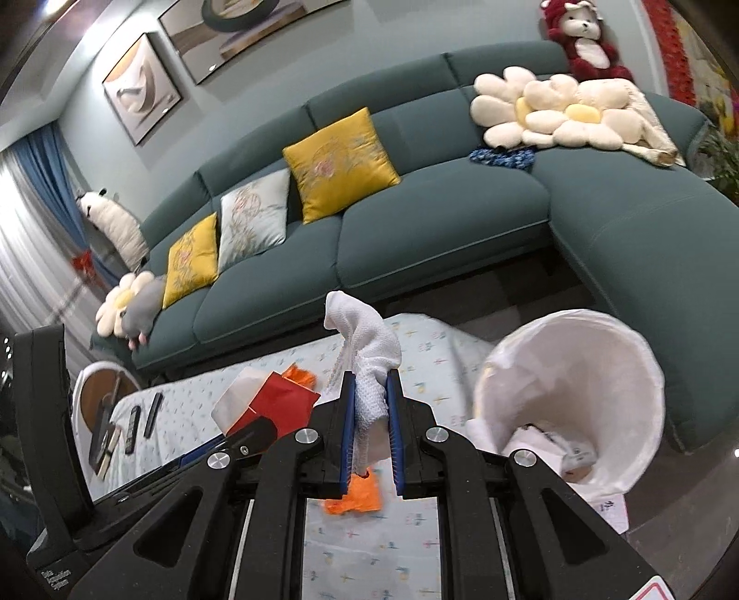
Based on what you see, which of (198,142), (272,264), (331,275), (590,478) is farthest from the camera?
(198,142)

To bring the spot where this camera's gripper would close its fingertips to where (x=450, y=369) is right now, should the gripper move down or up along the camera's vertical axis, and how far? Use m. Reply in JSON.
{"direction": "down", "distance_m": 0.048}

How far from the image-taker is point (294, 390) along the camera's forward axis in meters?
0.180

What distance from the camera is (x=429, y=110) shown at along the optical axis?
1033 millimetres

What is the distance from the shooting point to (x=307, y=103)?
109.8 cm

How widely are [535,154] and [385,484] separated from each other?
3.643 feet

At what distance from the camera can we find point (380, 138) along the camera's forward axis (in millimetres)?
1087

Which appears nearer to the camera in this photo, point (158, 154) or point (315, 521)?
point (315, 521)

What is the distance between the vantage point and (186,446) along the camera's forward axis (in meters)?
0.480

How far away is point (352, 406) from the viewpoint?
0.097 meters

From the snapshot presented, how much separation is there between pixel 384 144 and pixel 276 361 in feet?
3.310

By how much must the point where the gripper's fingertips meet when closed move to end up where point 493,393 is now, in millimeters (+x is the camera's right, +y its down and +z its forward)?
(157, 71, 207)

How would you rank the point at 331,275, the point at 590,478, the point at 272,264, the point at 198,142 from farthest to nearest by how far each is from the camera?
the point at 198,142 → the point at 272,264 → the point at 331,275 → the point at 590,478

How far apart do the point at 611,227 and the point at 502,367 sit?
489 mm

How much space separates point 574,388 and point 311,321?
822 millimetres

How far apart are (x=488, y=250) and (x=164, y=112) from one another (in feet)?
6.257

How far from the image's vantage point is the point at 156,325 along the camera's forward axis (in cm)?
119.3

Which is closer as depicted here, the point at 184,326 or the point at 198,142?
the point at 184,326

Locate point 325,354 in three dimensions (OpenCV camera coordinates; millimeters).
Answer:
(-84, 81, 515)

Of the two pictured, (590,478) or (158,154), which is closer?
(590,478)

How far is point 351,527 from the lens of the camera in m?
0.279

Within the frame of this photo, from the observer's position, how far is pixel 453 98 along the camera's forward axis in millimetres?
1003

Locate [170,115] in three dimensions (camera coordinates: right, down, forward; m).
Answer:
(-1.202, -1.166, 1.089)

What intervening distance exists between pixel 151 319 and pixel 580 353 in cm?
171.6

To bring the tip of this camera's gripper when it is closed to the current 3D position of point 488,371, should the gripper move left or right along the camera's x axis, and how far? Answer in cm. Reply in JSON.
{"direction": "right", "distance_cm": 14.4}

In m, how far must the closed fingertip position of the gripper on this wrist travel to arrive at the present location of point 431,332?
0.335

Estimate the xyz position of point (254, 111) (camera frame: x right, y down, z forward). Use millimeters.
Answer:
(-617, -1052, 1154)
